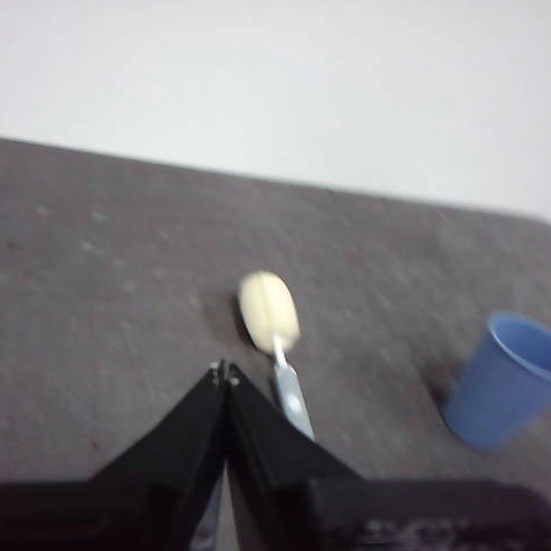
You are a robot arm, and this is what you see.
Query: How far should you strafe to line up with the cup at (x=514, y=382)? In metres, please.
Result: 0.234 metres to the right
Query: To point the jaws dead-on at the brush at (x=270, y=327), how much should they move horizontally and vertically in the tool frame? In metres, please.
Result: 0.043 metres to the right / 0.142 metres down
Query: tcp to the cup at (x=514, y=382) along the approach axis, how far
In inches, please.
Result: 9.9 inches
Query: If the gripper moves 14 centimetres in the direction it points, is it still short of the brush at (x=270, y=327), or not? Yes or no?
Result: yes
